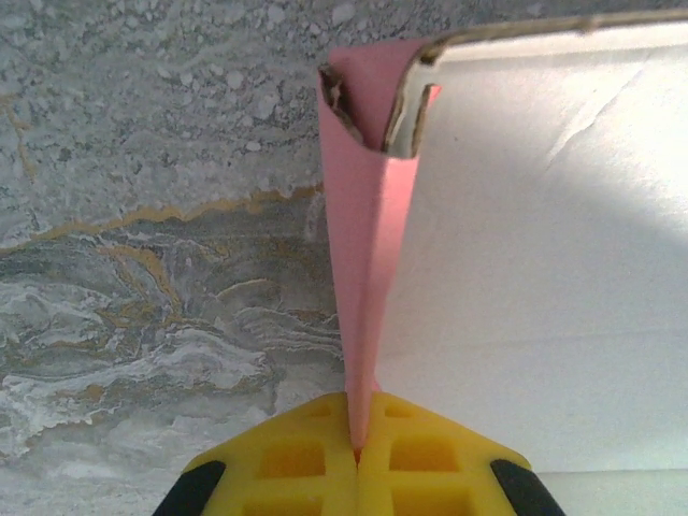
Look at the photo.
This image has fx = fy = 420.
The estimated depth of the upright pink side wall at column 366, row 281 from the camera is 57 mm.
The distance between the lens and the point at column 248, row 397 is 123 mm.
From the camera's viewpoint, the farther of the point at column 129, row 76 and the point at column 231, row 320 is the point at column 231, row 320.
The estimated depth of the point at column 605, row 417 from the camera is 123 mm.
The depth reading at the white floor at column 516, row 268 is 99 mm.
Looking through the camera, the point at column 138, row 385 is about 120 mm away.
